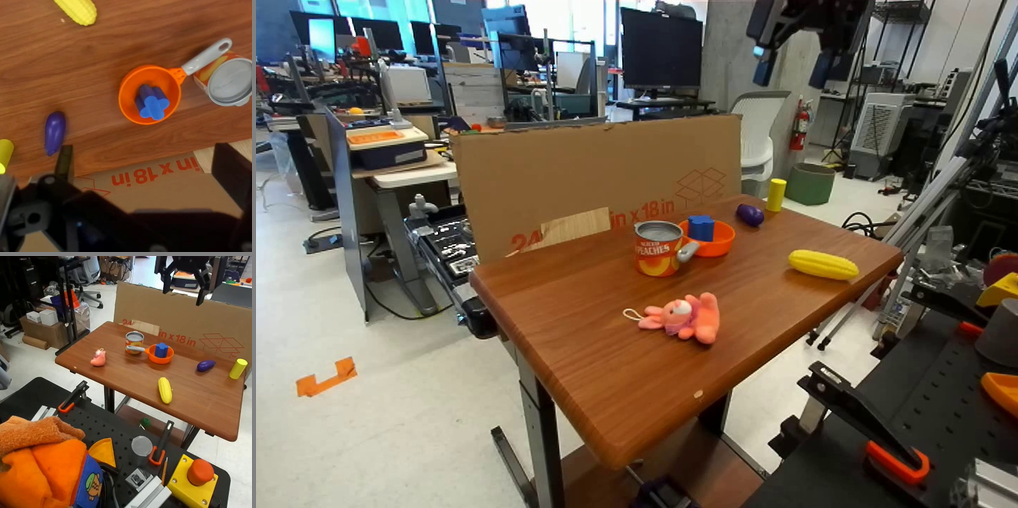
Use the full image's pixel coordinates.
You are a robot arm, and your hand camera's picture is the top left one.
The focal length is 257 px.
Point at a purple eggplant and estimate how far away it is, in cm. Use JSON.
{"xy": [55, 131], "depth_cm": 41.2}
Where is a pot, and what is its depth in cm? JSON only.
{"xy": [127, 94], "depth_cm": 40.8}
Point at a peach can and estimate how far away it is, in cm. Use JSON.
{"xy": [233, 81], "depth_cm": 33.9}
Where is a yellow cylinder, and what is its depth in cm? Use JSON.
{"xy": [0, 155], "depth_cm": 42.3}
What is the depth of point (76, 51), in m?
0.378
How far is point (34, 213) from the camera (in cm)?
11.3
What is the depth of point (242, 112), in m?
0.434
